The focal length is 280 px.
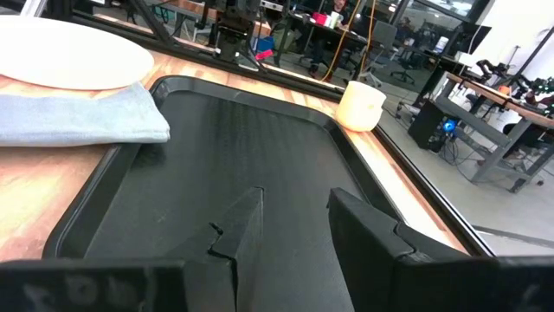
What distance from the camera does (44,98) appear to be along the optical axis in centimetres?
33.8

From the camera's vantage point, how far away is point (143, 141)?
323 millimetres

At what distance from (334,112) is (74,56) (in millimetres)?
542

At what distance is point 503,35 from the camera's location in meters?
3.469

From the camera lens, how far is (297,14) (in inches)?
138.77

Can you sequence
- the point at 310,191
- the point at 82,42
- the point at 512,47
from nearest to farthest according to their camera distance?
the point at 310,191 → the point at 82,42 → the point at 512,47

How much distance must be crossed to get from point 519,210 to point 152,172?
346.0 cm

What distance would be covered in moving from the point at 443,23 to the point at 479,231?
2.984m

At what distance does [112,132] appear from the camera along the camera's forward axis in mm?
302

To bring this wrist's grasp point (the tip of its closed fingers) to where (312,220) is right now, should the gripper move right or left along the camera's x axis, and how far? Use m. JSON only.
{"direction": "right", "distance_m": 0.032}

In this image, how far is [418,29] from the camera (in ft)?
12.772

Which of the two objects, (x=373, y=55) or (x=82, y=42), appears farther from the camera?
(x=373, y=55)

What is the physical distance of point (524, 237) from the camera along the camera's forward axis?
7.382 ft

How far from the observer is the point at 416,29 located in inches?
153.69

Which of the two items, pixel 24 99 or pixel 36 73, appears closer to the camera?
pixel 24 99

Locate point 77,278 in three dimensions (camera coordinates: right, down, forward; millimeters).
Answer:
(-24, 15, 34)

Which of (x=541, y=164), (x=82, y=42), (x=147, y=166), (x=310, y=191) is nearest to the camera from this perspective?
(x=147, y=166)

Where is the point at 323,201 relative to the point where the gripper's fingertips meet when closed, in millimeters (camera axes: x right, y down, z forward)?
(52, 41, 266)

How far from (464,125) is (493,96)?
2.082 feet

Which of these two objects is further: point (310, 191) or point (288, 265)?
point (310, 191)

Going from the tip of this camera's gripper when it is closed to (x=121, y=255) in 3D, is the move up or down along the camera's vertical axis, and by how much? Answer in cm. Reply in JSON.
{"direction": "down", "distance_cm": 6.0}

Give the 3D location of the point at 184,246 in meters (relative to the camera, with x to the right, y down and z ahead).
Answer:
(-0.021, 0.020, 0.064)

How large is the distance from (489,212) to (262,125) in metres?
2.764

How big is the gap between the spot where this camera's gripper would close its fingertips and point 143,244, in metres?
0.187

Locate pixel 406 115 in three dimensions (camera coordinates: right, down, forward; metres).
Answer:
(1.785, -0.557, 3.846)

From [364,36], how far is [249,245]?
417.2 cm

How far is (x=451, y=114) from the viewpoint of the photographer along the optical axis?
10.515 feet
